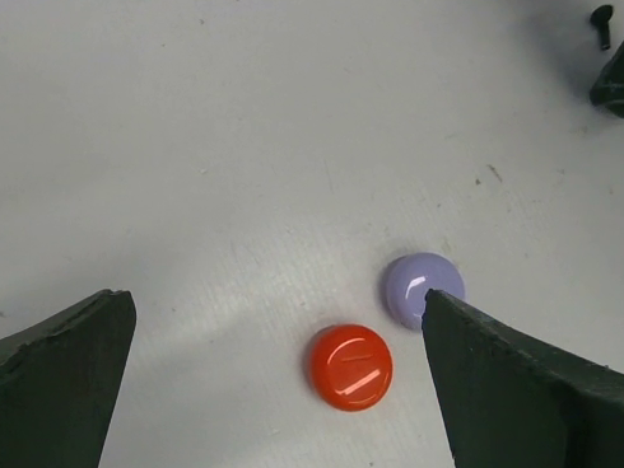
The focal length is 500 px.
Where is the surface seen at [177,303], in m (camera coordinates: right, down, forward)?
(-0.076, 0.039, 0.276)

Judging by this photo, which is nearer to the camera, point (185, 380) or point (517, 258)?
point (185, 380)

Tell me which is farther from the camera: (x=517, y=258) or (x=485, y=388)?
(x=517, y=258)

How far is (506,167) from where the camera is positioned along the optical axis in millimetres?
359

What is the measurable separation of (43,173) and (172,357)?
0.125 m

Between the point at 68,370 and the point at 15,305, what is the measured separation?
0.181 m

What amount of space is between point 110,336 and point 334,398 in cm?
17.4

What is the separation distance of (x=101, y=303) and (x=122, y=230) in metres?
0.161

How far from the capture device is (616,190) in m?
0.386

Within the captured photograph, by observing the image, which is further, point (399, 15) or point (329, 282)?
point (399, 15)

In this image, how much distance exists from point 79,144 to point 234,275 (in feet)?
0.381

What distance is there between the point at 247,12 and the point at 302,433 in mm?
263

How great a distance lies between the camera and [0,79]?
10.55 inches

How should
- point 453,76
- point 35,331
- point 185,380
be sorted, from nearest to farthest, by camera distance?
point 35,331 → point 185,380 → point 453,76

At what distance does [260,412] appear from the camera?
0.280m

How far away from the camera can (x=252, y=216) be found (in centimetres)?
29.8

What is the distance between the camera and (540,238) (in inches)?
14.08

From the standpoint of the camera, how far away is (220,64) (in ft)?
1.013

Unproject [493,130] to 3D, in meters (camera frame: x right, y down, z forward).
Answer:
(0.127, -0.073, 0.361)

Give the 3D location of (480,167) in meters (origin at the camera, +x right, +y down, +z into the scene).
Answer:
(0.115, -0.046, 0.353)

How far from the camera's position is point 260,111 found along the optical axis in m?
0.311

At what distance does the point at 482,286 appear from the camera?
1.104 ft

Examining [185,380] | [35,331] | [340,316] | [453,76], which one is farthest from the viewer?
[453,76]
